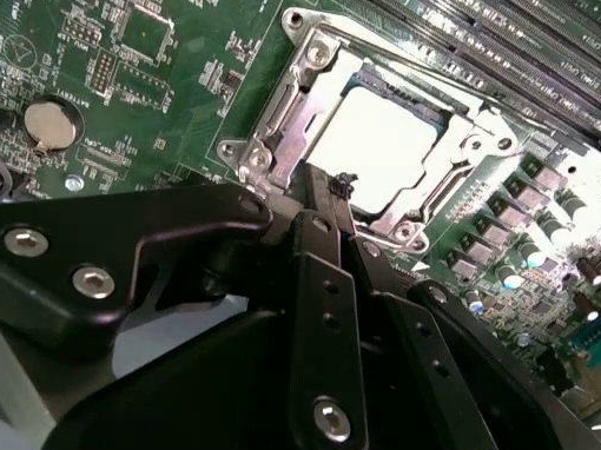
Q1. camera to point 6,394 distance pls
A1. 0.066 meters.

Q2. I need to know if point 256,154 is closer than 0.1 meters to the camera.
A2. No.

